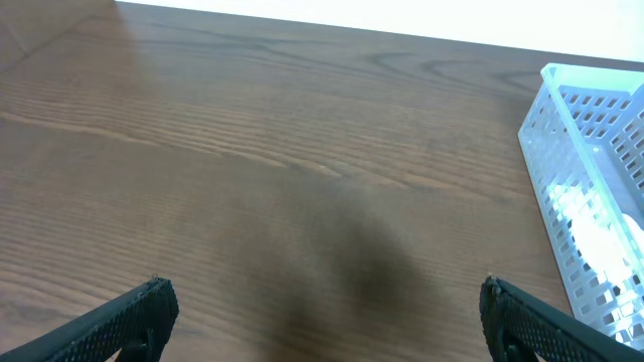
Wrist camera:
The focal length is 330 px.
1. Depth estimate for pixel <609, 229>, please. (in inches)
The estimated depth of pixel <609, 229> from the camera is 9.0 inches.
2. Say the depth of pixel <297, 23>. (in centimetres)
Relative to the camera, pixel <297, 23> sits at a depth of 58.8 centimetres.
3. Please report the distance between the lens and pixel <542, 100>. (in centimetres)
The depth of pixel <542, 100> is 34.4 centimetres.
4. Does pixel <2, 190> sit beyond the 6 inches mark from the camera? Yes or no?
Yes
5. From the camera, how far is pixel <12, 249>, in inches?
The depth of pixel <12, 249> is 11.6 inches.
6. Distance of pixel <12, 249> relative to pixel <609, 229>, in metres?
The distance from pixel <609, 229> to pixel <12, 249> is 0.490 metres.
